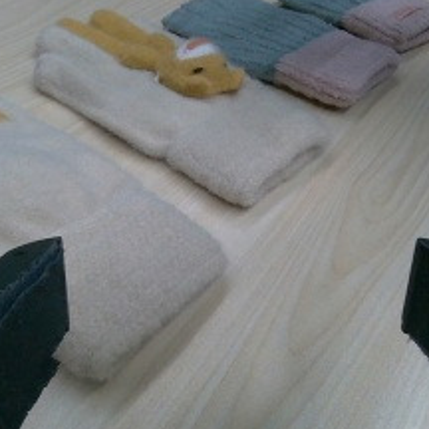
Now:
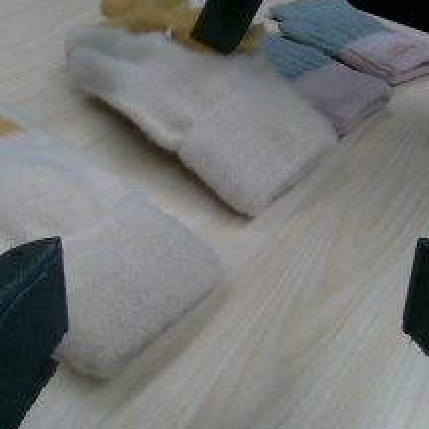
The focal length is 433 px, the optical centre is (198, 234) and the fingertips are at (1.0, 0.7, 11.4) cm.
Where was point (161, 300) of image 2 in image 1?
[160, 294]
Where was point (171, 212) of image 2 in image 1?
[169, 198]
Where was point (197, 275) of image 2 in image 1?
[198, 264]
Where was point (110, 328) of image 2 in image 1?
[105, 327]
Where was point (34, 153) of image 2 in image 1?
[21, 143]
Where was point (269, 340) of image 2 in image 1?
[277, 330]
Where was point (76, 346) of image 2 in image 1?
[70, 348]
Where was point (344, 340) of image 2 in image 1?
[358, 327]
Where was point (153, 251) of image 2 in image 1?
[150, 240]
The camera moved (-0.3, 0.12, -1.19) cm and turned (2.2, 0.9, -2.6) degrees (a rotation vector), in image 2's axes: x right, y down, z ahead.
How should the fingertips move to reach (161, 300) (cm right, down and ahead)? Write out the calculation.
In image 1: (160, 294)
Lens distortion: small
With the camera's turn undone = (160, 294) rotated by (-2.2, -0.9, 2.6) degrees = (150, 309)
Parallax in x = 150 - 161 = -11 px
Pixels from centre = 150 - 198 = -48 px
Depth = (focal length * move right - pixels from centre * move ahead) / parallax = (433 * (-0.3) - (-48) * (-1.19)) / (-11) = (-129.9 - 57.12) / (-11) = -187.02 / (-11) = 17.0 cm
Right of the camera = (x - centre x) * depth / focal length = (161 - 198) * 17.0 / 433 = -1.5 cm
Down from the camera = (y - centre y) * depth / focal length = (300 - 234) * 17.0 / 433 = 2.6 cm
Offset = (right, down, depth) - fingertips = (-1.5, 2.6, 17.0) - (1.0, 0.7, 11.4) = (-2.5, 1.9, 5.6) cm
Between the fingers? no
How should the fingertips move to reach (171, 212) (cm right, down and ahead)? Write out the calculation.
In image 1: (169, 198)
Lens distortion: small
With the camera's turn undone = (169, 198) rotated by (-2.2, -0.9, 2.6) degrees = (164, 213)
Parallax in x = 164 - 171 = -7 px, too small to triangulate
Depth by eye ≈ 21.7 cm
Right of the camera = (x - centre x) * depth / focal length = (171 - 198) * 21.7 / 433 = -1.4 cm
Down from the camera = (y - centre y) * depth / focal length = (212 - 234) * 21.7 / 433 = -1.1 cm
Offset = (right, down, depth) - fingertips = (-1.4, -1.1, 21.7) - (1.0, 0.7, 11.4) = (-2.4, -1.8, 10.3) cm
Between the fingers? no
